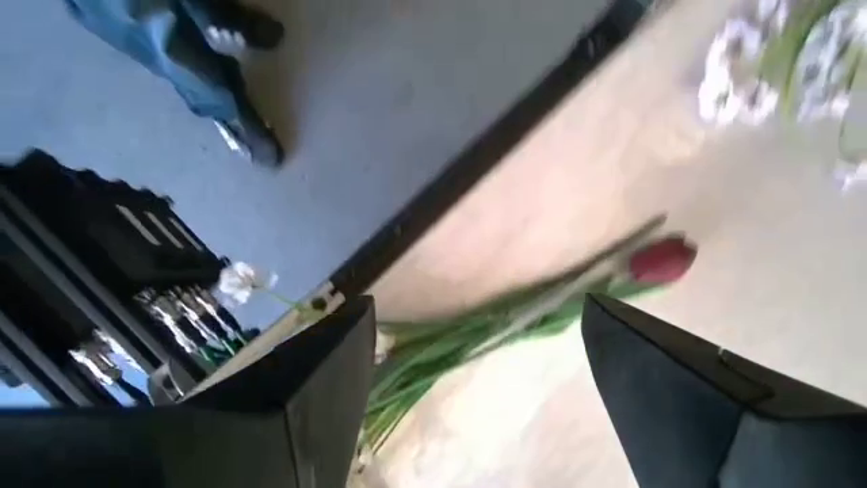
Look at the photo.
Please tell me how long the red tulip is.
5.1 centimeters
The red tulip — depth?
31.5 centimeters
